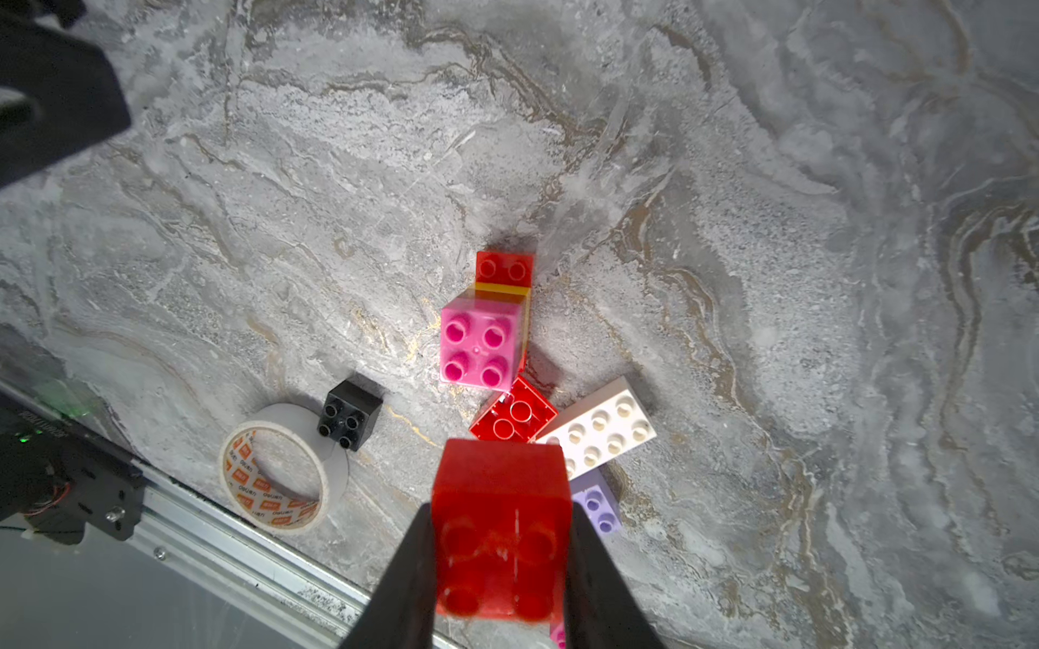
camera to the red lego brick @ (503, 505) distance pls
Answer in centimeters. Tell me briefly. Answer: 8.1 centimeters from the camera.
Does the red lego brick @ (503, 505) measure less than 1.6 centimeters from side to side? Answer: No.
